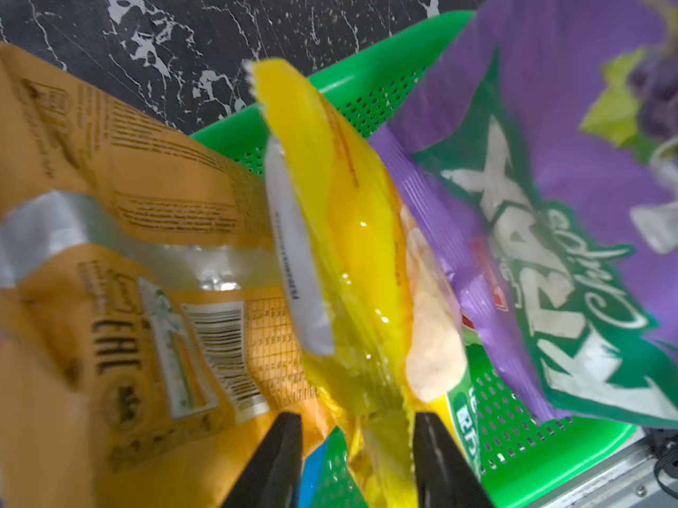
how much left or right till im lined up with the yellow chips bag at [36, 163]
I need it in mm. 86 mm left
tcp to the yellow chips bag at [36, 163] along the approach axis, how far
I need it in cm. 2.9 cm
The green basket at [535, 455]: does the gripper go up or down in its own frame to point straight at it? Down
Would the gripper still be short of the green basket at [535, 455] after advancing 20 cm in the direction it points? No
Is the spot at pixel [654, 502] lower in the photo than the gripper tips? Yes
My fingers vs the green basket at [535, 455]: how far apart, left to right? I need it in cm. 10.9 cm right
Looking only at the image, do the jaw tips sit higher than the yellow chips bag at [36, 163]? No
